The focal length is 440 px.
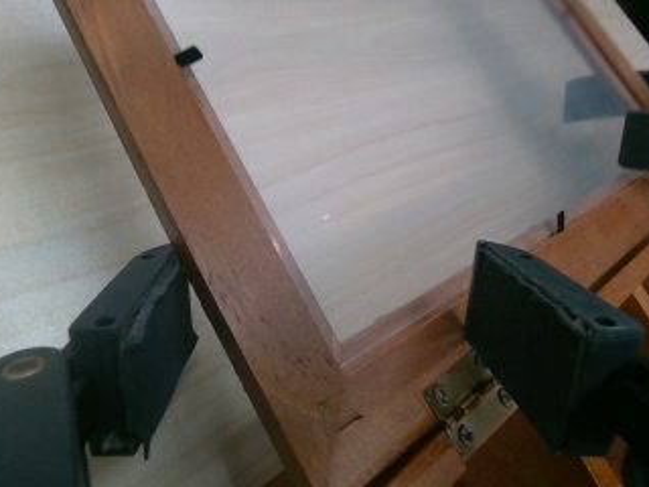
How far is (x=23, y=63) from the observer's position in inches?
5.01

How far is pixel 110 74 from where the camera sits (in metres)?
0.082

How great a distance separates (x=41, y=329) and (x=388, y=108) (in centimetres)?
16.8

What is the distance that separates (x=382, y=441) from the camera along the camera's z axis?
2.91 inches

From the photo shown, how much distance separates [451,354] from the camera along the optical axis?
3.55 inches

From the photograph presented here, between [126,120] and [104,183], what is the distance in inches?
2.15

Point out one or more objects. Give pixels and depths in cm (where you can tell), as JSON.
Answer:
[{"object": "clear pane", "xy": [384, 143]}, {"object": "brass hinge", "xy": [467, 398], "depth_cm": 8.5}]

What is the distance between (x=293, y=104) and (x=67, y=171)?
91 millimetres

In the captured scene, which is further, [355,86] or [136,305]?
[355,86]

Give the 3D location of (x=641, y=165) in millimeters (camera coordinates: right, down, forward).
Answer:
(125, -31, 185)

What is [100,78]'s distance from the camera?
0.083 metres

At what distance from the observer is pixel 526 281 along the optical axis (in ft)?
0.263

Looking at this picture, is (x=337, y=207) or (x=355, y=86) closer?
(x=337, y=207)

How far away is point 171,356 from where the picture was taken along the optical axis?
8.2cm

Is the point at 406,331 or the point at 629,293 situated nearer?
the point at 406,331

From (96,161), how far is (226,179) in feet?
0.219

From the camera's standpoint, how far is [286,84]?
0.182 m

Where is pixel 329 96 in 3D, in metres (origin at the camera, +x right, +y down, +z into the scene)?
(0.002, -0.064, 0.192)
